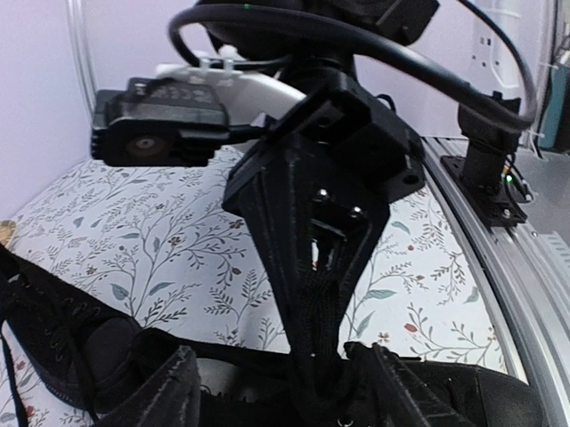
Please verify whether the lens is less than 3 centimeters from the spot at (399, 397).
A: No B: Yes
A
How far is the spot at (307, 364) from me, looking through this camera?
A: 11.0 centimeters B: 5.7 centimeters
A
The spot at (147, 295) nearer to the lens than the spot at (450, 237)?
A: Yes B: No
A
So is the spot at (394, 205) further from the camera than 50 centimeters, would you say?
A: Yes B: No
B
Tell me: the spot at (390, 368) or the spot at (409, 190), which is nearer the camera?
A: the spot at (390, 368) B: the spot at (409, 190)
A
Now find how far the spot at (147, 295) is from the spot at (409, 190).
A: 4.4 centimeters B: 13.8 centimeters C: 24.5 centimeters D: 7.8 centimeters
C
Calculate the distance from the spot at (450, 237) to the spot at (394, 205).
A: 5.6 centimeters B: 3.6 centimeters C: 8.6 centimeters
C
